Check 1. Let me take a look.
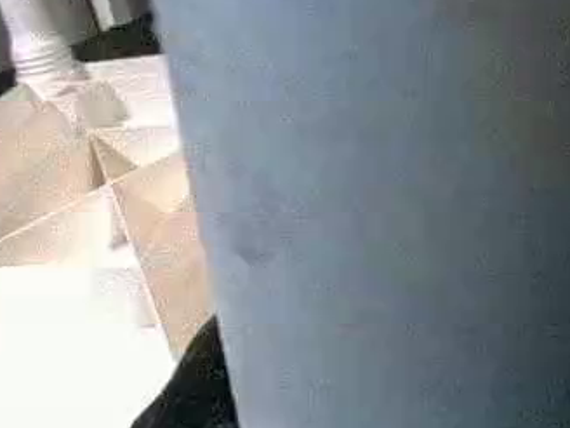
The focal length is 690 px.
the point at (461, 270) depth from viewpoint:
0.05 meters
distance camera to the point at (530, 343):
0.05 meters
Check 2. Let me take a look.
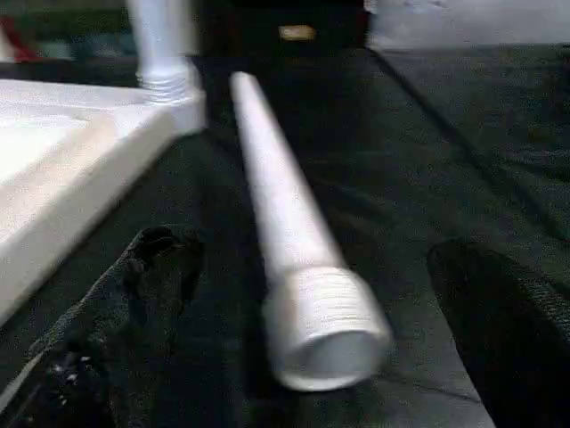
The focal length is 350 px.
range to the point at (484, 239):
0.24 meters
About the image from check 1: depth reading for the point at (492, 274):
0.04 meters
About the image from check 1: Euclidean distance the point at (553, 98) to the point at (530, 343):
0.02 meters
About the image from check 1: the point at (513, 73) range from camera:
0.04 meters
